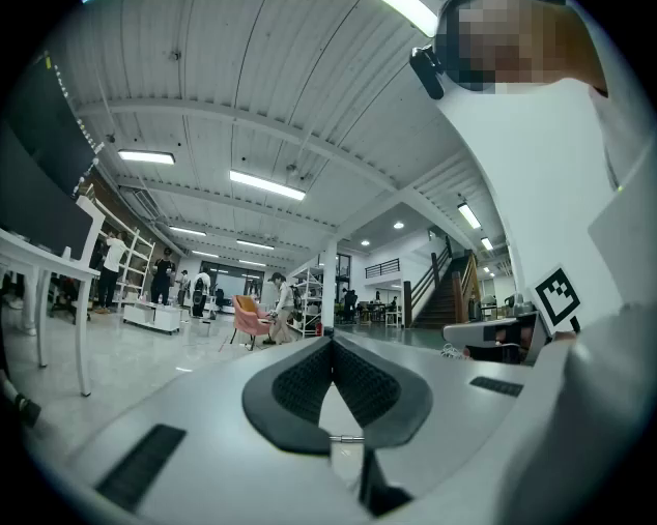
Between point column 296, row 253 and point column 231, row 167, the greater distance from the camera belongs to point column 296, row 253.
Point column 339, row 220 is more remote from the camera than point column 308, row 205 by 54 centimeters.
In the comparison between point column 306, row 320 and the pink chair located at column 249, row 316, the closer to the camera is the pink chair located at column 249, row 316.
